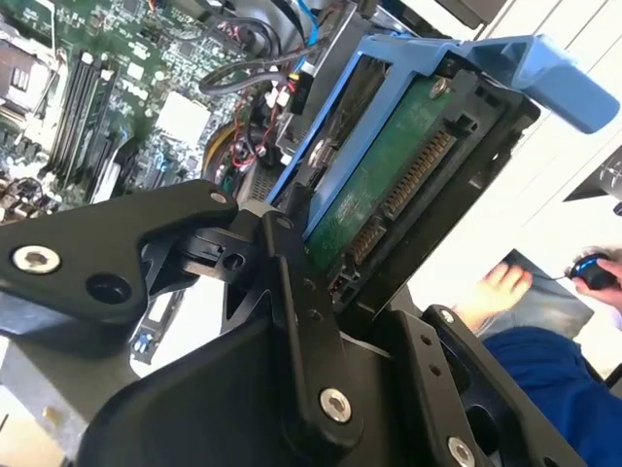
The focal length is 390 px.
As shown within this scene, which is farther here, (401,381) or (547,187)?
(547,187)

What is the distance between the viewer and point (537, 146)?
44.6cm

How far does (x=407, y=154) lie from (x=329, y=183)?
3.9 centimetres

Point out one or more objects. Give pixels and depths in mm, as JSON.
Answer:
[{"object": "dark computer mouse", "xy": [588, 272], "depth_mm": 656}]

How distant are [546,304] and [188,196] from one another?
97.0 cm

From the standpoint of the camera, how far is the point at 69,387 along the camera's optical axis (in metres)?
0.060

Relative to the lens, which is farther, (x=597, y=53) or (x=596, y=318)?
(x=596, y=318)

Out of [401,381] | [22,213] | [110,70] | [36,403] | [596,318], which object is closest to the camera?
[36,403]

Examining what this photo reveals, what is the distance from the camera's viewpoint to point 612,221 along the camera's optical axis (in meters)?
0.615

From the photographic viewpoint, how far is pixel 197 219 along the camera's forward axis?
9.9cm

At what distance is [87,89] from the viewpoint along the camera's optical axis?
1.232 ft

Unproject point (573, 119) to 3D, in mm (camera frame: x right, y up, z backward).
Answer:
(55, 23, -79)

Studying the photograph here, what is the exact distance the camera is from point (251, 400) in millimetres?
67

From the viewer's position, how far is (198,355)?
7.0 centimetres

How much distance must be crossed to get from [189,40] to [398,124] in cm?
32.9

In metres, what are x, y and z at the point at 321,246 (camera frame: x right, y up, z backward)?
(0.004, -0.005, -0.120)

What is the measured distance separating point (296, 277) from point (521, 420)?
63mm

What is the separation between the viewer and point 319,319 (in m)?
0.083
